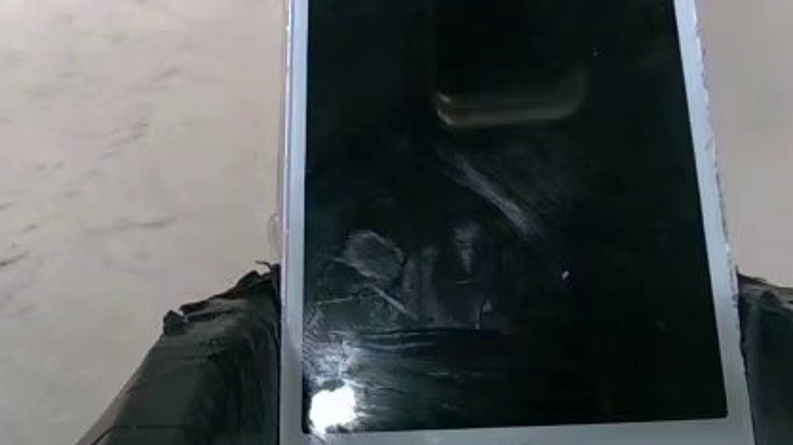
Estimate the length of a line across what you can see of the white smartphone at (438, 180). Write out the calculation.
True size ≈ 5.4 cm
Endpoints: (284, 180), (715, 180)
Apparent size = 715 - 284 = 431 px
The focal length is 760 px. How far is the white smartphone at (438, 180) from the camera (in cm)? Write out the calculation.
Depth = focal length × true size / apparent size = 760 × 5.4 / 431 = 9.5 cm
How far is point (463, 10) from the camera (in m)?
0.101
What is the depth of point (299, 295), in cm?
9.2
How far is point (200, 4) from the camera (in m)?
0.120
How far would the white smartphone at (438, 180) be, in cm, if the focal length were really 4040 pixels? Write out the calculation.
Depth = focal length × true size / apparent size = 4040 × 5.4 / 431 = 50.6 cm
